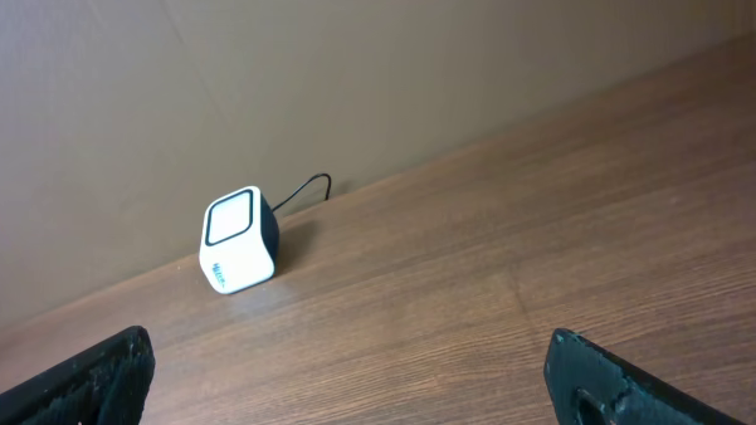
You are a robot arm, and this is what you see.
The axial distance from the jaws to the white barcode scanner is 388 millimetres.
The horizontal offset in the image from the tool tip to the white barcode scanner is 142 millimetres to the left.
